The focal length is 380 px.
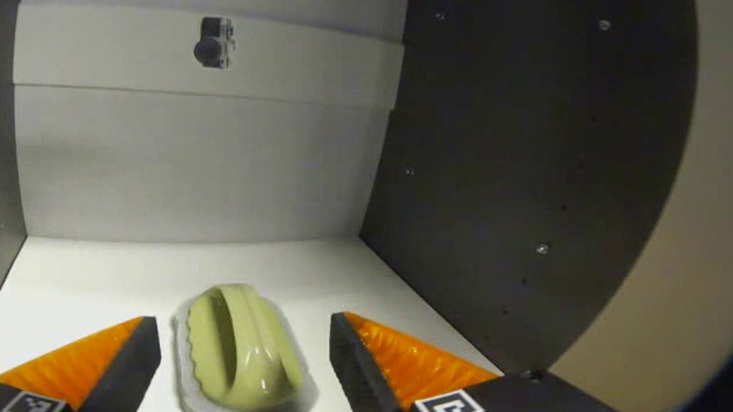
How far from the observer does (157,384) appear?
18.8 cm

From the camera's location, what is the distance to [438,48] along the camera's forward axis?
321 mm

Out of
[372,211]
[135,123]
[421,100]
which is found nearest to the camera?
[135,123]

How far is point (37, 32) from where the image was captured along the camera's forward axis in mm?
175

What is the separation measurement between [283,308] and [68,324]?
0.565ft

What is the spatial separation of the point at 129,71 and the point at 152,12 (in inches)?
2.34

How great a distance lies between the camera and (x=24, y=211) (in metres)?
0.241

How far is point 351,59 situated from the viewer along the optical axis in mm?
336

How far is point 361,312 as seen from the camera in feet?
1.064

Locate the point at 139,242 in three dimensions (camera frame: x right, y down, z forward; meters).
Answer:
(-0.220, 0.050, 0.323)

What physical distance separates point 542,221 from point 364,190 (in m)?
0.225

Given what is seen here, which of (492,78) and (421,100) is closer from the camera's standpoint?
(492,78)

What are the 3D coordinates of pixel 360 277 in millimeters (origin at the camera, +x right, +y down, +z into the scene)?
(-3, 82, 379)

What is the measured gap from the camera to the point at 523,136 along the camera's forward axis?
10.12 inches

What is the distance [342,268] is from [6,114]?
355 mm

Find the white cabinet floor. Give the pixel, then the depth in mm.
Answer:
(201, 277), 309 mm

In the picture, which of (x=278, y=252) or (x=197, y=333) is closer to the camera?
(x=197, y=333)

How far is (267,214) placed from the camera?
38.0 centimetres
